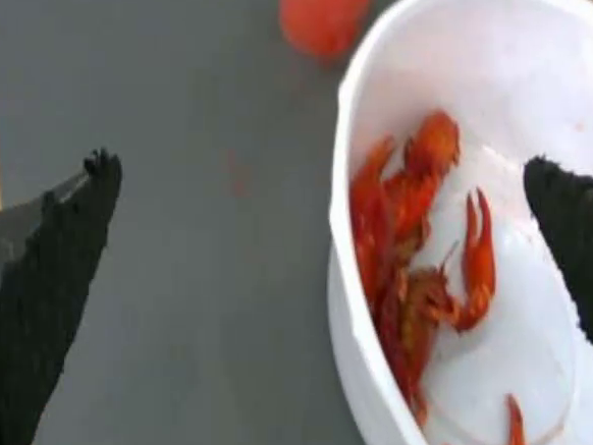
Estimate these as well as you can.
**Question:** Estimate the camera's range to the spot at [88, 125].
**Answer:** Somewhere near 28.3 cm.

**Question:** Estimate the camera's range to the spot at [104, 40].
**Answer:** Somewhere near 30.5 cm.

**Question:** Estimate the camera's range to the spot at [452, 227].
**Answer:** Somewhere near 31.0 cm.

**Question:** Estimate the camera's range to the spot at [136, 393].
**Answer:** Somewhere near 24.5 cm.

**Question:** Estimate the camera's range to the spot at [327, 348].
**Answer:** Somewhere near 27.3 cm.

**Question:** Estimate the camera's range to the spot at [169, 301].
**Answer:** Somewhere near 26.2 cm.

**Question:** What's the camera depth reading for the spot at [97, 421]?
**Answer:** About 23.7 cm from the camera.

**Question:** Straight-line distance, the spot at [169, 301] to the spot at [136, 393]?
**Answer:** approx 3.8 cm

